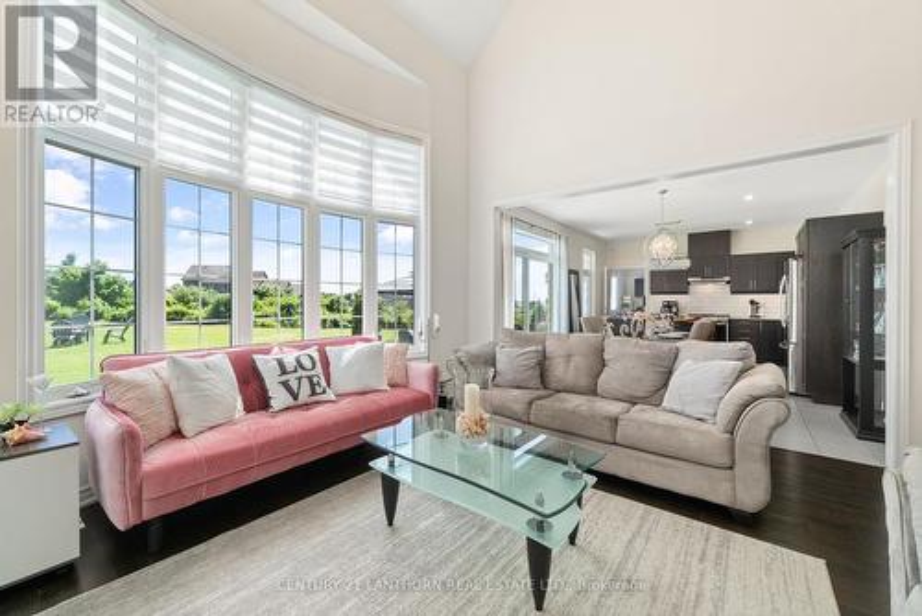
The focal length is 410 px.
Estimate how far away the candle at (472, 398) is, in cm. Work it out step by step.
Edge pixels: (472, 383), (472, 412)
True size ≈ 15.7 cm
Size in the image = 412 - 383 = 29 px
Distance = focal length × true size / size in the image = 410 × 15.7 / 29 = 222.0 cm
